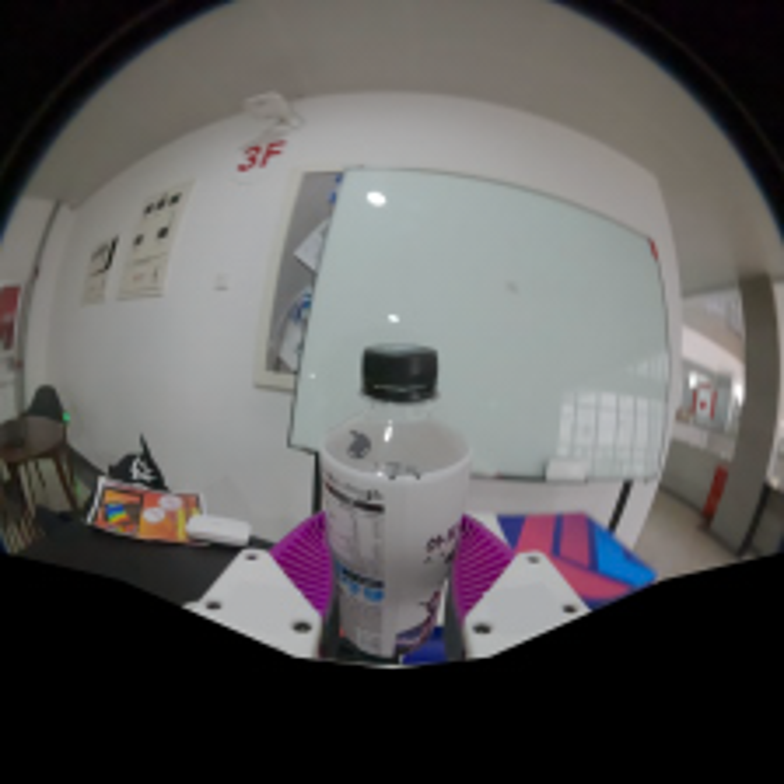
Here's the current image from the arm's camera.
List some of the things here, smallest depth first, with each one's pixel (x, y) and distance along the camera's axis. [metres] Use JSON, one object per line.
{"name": "white plastic object", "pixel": [218, 530], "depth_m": 0.450}
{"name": "white whiteboard eraser", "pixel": [561, 470], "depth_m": 0.712}
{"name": "glass whiteboard", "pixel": [544, 316], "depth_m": 0.755}
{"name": "bulletin board", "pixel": [292, 278], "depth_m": 1.173}

